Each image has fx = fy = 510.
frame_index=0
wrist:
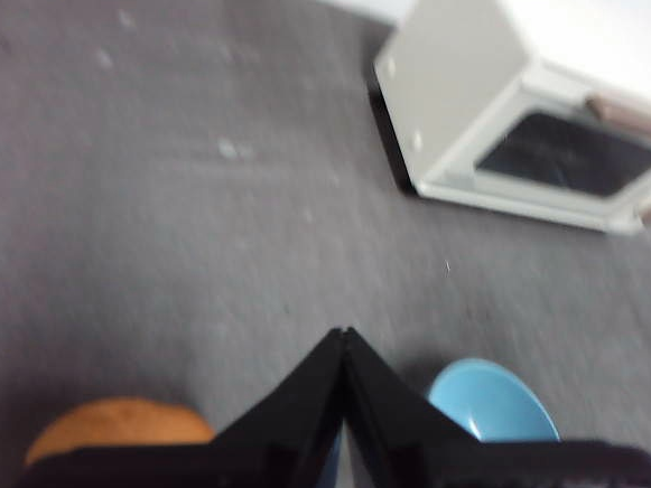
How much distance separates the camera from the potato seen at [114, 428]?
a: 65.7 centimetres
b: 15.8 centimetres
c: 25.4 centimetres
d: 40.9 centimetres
c
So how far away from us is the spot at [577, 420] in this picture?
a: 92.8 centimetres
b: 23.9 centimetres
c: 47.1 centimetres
c
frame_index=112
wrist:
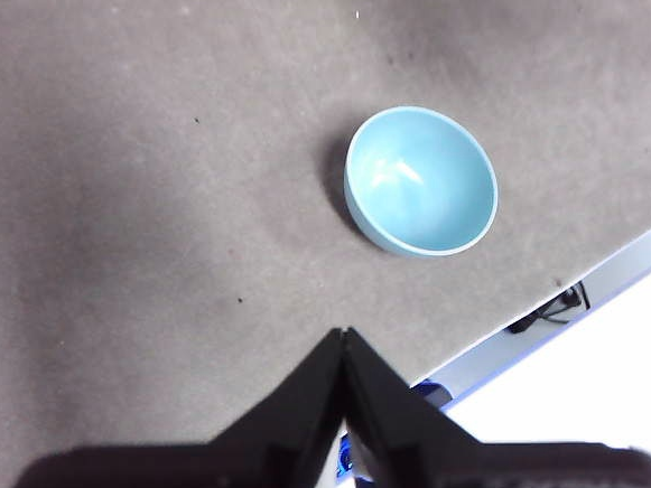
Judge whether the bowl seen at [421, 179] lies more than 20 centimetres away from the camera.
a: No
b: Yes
b
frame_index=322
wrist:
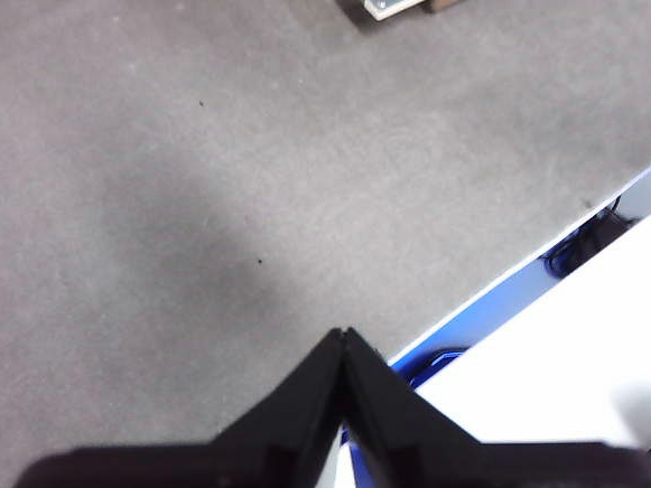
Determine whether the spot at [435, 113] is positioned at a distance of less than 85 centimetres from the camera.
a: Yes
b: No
a
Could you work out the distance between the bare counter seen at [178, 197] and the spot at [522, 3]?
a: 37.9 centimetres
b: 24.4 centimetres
a
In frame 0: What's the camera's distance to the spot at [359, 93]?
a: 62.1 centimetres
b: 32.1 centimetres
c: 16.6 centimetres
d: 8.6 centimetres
a
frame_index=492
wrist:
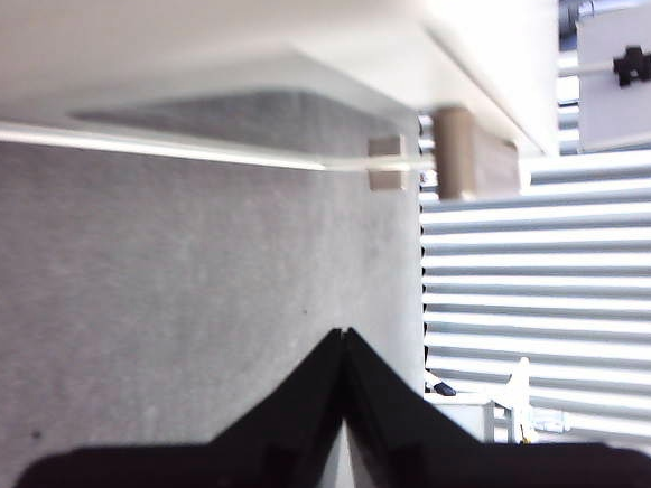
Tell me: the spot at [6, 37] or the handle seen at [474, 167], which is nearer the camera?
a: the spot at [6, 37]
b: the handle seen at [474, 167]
a
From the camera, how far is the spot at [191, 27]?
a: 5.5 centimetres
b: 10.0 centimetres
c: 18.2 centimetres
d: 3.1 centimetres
b
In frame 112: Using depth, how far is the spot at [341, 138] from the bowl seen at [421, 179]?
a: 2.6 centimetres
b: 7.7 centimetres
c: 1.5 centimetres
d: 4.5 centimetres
b
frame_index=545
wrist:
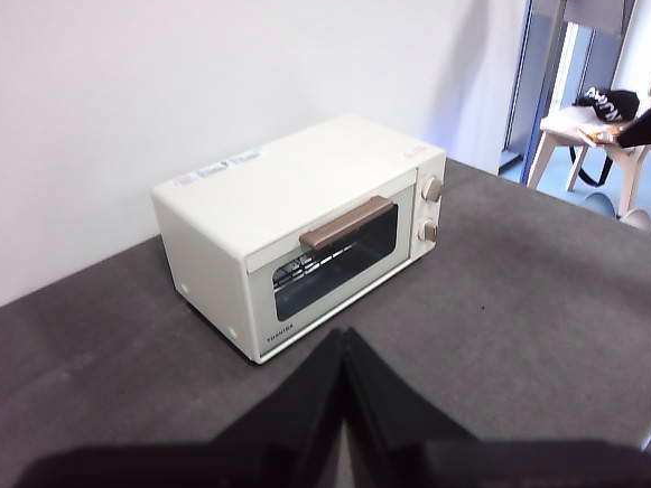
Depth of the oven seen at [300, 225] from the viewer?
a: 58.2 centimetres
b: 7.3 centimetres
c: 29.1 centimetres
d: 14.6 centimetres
a
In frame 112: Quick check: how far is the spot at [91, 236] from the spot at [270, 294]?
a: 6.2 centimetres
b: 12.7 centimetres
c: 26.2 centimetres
b
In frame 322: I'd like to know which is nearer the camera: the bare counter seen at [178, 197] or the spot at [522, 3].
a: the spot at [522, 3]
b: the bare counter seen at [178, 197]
b
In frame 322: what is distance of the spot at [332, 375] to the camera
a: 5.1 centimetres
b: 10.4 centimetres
b
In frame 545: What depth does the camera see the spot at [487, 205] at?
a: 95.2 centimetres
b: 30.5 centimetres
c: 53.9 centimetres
a
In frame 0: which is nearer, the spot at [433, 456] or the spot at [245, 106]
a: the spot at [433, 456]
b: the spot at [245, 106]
a
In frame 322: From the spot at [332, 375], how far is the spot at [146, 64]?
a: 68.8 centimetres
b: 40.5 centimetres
b
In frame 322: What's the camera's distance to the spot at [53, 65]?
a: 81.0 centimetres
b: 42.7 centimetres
b
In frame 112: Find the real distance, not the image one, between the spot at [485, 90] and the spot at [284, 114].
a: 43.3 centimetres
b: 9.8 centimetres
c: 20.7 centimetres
c
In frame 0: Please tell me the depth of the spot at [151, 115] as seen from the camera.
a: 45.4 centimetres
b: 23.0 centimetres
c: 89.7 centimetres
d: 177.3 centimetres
a
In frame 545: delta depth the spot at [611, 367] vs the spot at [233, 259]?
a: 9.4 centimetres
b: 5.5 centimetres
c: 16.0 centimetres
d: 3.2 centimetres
a
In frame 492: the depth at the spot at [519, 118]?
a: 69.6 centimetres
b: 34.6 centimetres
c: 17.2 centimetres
c
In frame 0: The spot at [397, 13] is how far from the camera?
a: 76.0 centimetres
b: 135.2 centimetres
a
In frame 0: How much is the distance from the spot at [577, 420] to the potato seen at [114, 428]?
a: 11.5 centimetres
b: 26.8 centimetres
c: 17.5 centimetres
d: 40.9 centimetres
d
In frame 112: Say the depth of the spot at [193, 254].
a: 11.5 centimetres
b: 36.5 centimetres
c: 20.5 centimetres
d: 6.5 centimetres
b
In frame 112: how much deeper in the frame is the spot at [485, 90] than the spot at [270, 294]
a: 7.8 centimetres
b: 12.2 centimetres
b
